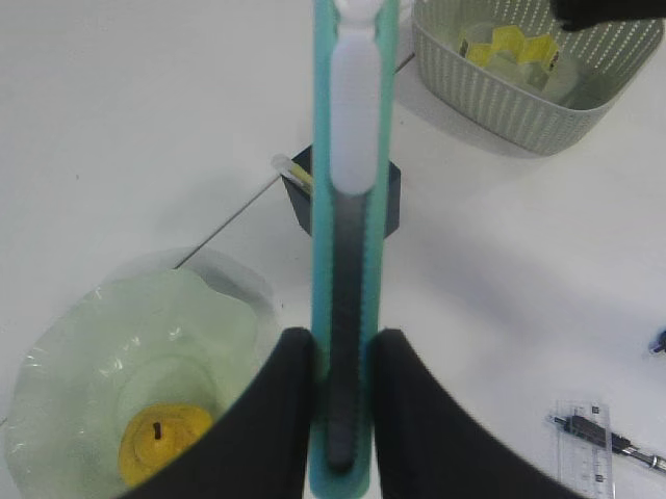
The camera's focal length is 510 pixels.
In this picture, how far from the camera is point (558, 98), in cm? Round it. Tell me briefly.
=> The camera is 55 cm from point (558, 98).
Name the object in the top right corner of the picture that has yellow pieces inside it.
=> It is a grey basket.
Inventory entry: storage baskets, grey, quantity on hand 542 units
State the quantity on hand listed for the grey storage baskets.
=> The quantity on hand is 542 units.
Range to the point @ (349, 209), in cm? Round it. Tell me briefly.
=> Around 10 cm.
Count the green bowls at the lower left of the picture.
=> There is one green bowl.
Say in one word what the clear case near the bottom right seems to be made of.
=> Plastic
